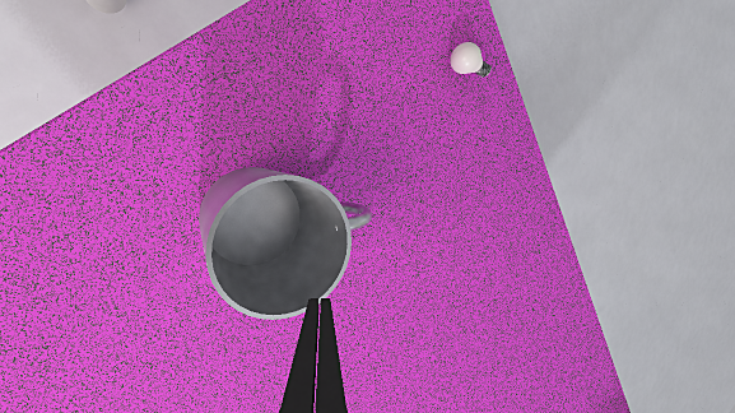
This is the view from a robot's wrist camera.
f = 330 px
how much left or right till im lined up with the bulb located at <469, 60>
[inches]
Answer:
6 inches right.
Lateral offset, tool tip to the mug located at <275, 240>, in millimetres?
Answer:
45 millimetres left.
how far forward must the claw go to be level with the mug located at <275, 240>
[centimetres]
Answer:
15 centimetres.
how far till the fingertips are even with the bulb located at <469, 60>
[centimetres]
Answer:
23 centimetres.
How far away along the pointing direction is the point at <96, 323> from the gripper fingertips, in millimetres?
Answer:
89 millimetres.
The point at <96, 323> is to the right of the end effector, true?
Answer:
No.
